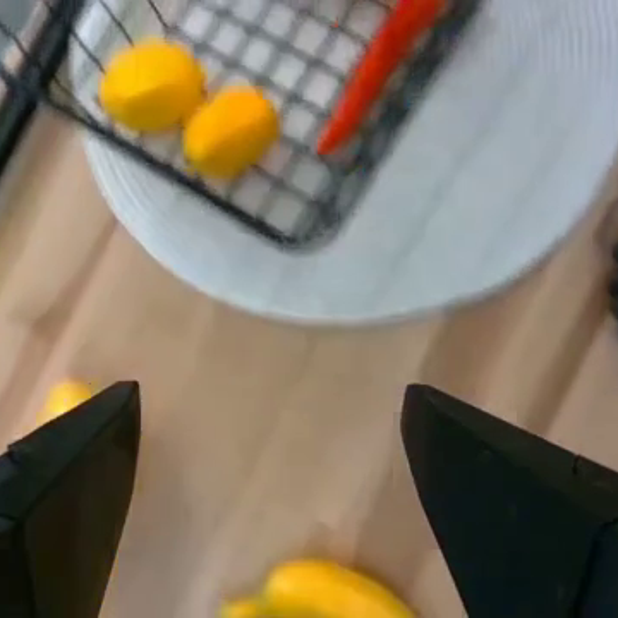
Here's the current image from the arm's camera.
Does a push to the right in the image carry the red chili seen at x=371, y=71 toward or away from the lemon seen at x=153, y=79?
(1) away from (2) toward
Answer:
(1) away from
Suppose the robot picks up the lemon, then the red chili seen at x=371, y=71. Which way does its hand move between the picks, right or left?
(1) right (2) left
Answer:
(1) right
